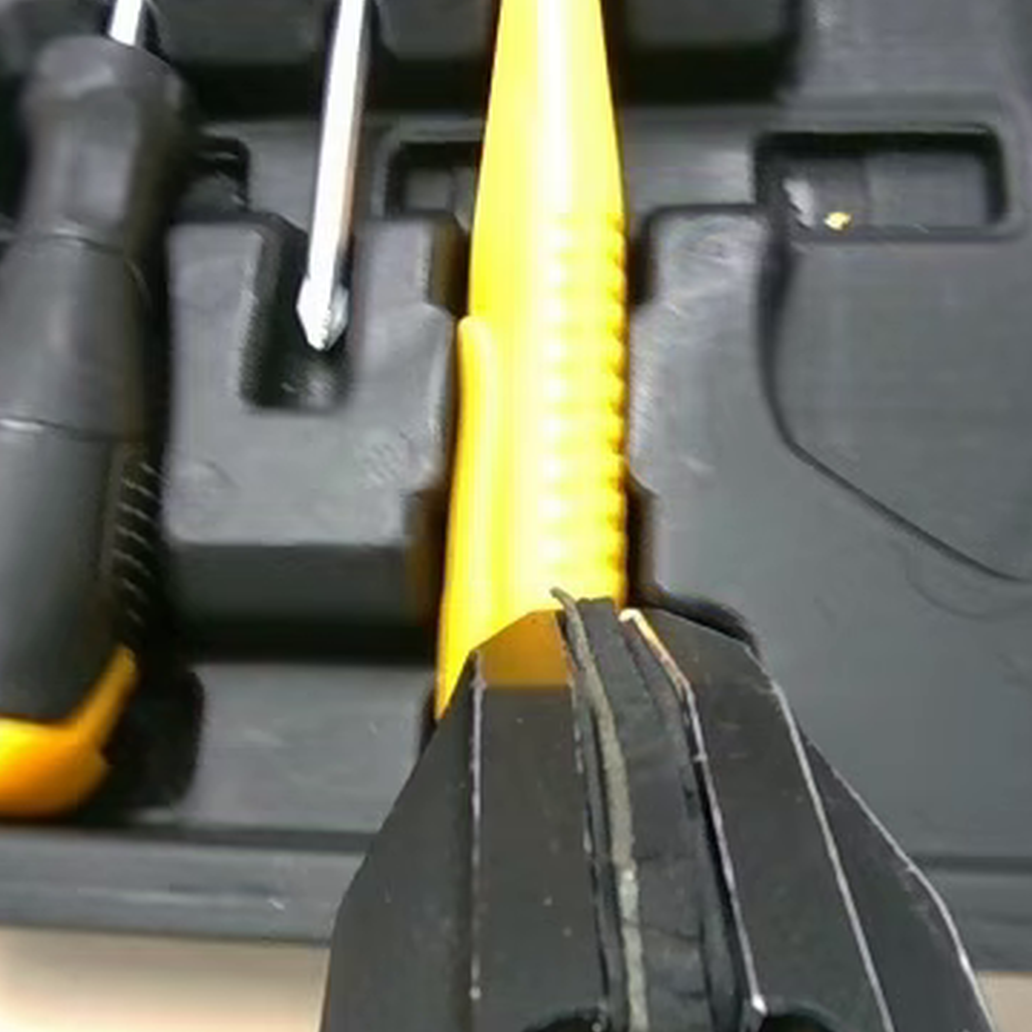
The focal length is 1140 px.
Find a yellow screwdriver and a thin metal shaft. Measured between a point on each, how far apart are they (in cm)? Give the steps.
Yellow screwdriver: at (541, 461), depth ~ 10.8 cm
Thin metal shaft: at (323, 303), depth ~ 12.1 cm
Gap in the image plane ~ 3.0 cm
Depth gap = 12.1 - 10.8 = 1.3 cm
Straight-line distance = sqrt(gap in the image plane**2 + depth gap**2) = sqrt(3.0**2 + 1.3**2) = 3.3 cm
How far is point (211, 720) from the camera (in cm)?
12.0
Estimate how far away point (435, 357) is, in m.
0.113
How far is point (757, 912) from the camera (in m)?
0.060
